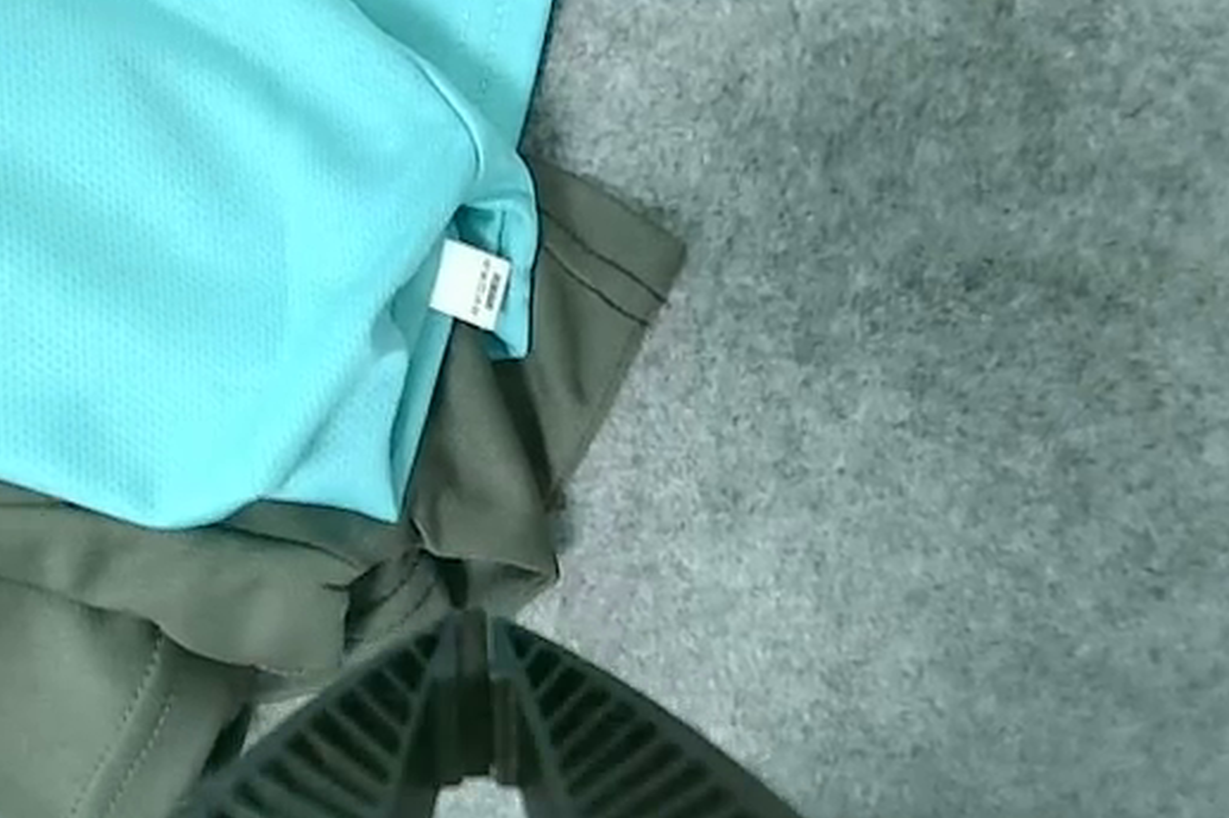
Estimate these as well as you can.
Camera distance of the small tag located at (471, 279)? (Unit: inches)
About 7.6 inches.
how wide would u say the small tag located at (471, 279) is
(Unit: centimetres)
Somewhere near 1.3 centimetres.
